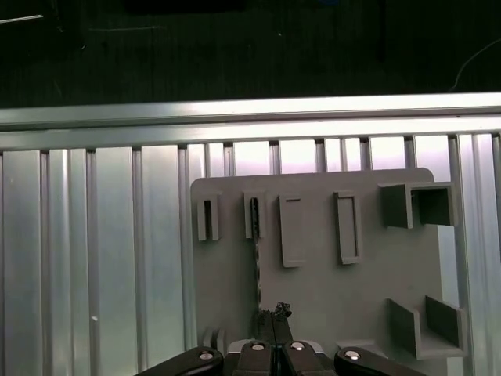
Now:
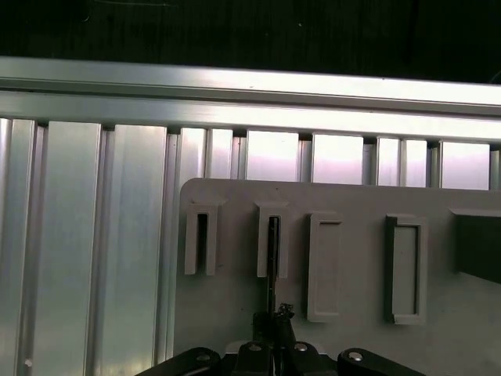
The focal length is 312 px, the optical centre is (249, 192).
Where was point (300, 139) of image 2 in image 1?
[271, 144]
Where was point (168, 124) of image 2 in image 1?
[178, 142]
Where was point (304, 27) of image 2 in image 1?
[283, 35]
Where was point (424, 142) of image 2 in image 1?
[357, 139]
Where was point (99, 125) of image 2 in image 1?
[130, 148]
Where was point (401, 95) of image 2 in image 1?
[337, 107]
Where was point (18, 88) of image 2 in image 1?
[72, 128]
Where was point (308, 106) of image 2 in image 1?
[273, 122]
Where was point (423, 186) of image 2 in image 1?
[359, 169]
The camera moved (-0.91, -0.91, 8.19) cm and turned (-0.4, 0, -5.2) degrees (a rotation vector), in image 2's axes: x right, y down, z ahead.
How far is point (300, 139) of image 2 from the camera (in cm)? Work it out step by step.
Match in image 1: (271, 144)
Lens distortion: small
Corrected for the turn = (271, 144) rotated by (0.4, 0, 5.2) degrees = (275, 144)
Disparity in x = 275 - 300 = -25 px
Pixels from centre = 275 - 249 = 26 px
Depth = (focal length * move right - pixels from centre * move ahead) / disparity = (312 * (-0.91) - 26 * 8.19) / (-25) = (-283.92 - 212.94) / (-25) = -496.86 / (-25) = 19.9 cm
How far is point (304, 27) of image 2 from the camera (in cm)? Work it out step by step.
Match in image 1: (283, 35)
Lens distortion: small
Corrected for the turn = (283, 35) rotated by (0.4, 0, 5.2) degrees = (297, 36)
Disparity in y = 36 - 27 = 9 px, too small to triangulate
Depth by eye ≈ 100.7 cm
